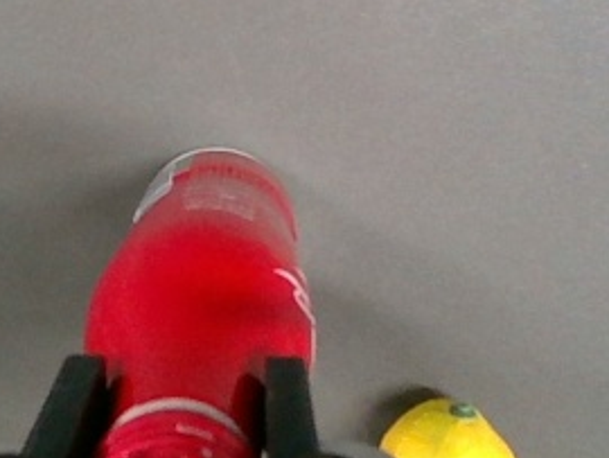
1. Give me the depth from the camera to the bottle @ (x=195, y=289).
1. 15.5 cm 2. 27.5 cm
1.
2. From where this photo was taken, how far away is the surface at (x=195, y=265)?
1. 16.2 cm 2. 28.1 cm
1.
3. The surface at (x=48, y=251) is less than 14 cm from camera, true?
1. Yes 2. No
2.
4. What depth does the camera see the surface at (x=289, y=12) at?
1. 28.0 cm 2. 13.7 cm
1.
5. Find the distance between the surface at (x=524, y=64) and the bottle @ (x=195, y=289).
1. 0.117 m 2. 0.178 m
2.
